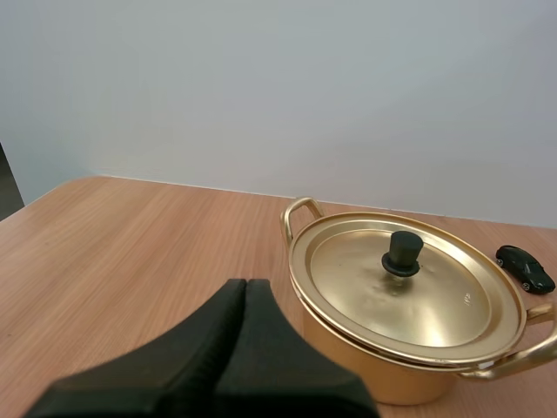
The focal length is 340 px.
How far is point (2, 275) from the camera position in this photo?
1.044 feet

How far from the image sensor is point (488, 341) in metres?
0.205

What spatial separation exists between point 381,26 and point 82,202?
0.435 metres

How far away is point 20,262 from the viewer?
1.103ft

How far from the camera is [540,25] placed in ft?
1.224

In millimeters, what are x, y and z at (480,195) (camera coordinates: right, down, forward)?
(278, -18, 477)

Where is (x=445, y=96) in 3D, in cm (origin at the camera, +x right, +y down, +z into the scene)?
(19.9, -13.9, 41.7)

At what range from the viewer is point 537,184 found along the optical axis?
0.461 m

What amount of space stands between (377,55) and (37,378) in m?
0.445

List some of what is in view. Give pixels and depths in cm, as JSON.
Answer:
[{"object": "lid", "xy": [435, 300], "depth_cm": 23.2}, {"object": "knob", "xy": [403, 252], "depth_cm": 24.2}]

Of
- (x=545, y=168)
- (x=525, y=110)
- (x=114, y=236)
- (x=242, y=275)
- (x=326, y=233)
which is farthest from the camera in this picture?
(x=545, y=168)

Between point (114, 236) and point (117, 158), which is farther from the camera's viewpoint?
point (117, 158)

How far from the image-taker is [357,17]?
382 millimetres

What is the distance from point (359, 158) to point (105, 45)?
35.9 cm

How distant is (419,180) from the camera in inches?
18.71

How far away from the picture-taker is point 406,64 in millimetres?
403

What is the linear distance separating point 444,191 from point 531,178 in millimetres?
114

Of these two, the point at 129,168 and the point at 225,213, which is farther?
the point at 129,168
